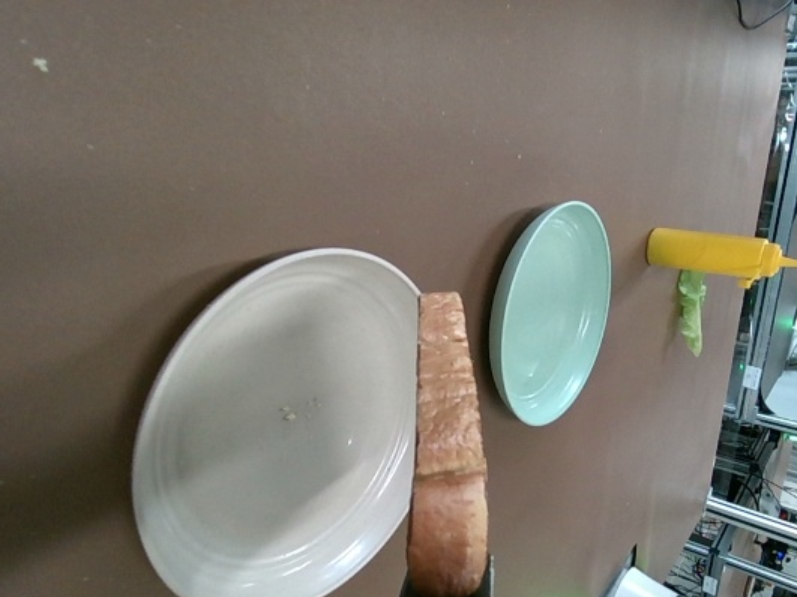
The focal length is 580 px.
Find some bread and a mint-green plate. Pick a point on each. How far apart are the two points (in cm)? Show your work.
Bread: pixel (448, 501), depth ~ 14.0 cm
Mint-green plate: pixel (551, 299), depth ~ 53.2 cm
Gap across the image ~ 11.7 cm
Depth gap = 53.2 - 14.0 = 39.2 cm
Total distance = sqrt(gap across the image**2 + depth gap**2) = sqrt(11.7**2 + 39.2**2) = 40.9 cm
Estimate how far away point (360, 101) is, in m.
0.313
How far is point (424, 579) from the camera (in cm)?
13.5
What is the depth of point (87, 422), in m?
0.234
